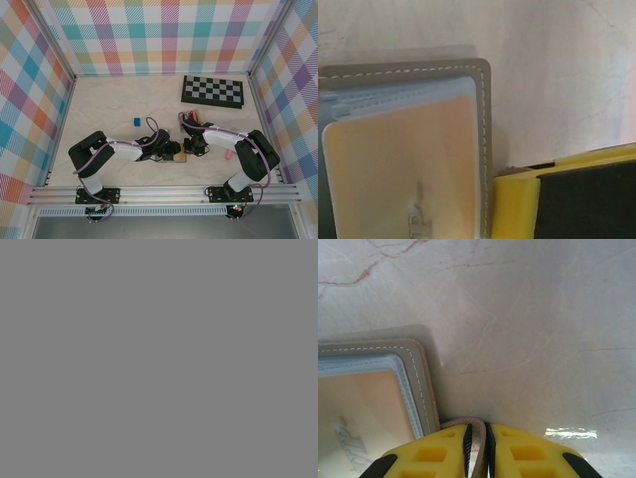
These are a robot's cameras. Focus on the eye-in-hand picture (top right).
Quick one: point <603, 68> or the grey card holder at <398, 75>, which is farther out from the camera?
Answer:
point <603, 68>
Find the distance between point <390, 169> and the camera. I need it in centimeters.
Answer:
9.1
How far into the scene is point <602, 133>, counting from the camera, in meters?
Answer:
0.228
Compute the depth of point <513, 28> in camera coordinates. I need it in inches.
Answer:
5.8
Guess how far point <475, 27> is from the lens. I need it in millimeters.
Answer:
131
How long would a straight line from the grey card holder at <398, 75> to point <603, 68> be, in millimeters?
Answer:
137
